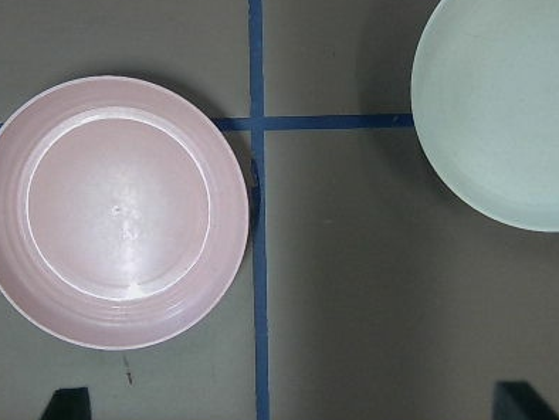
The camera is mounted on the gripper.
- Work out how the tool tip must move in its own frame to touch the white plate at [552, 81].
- Right by 210 millimetres, up by 80 millimetres, forward by 321 millimetres.
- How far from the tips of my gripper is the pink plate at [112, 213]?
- 358 millimetres.
